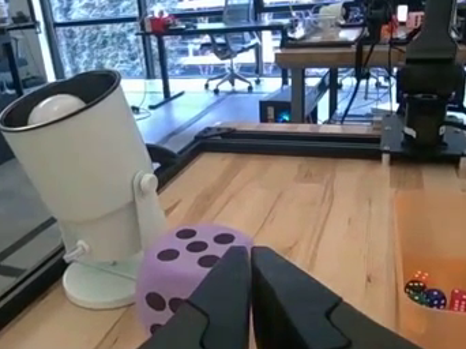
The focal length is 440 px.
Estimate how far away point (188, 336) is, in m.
0.063
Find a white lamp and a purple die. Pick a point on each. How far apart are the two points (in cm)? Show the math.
White lamp: pixel (68, 126), depth ~ 33.1 cm
Purple die: pixel (184, 254), depth ~ 33.2 cm
Offset across the image ~ 13.0 cm
Depth offset = 33.2 - 33.1 = 0.1 cm
Total distance = sqrt(offset across the image**2 + depth offset**2) = sqrt(13.0**2 + 0.1**2) = 13.0 cm
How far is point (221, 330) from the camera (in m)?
0.065
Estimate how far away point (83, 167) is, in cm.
34.4
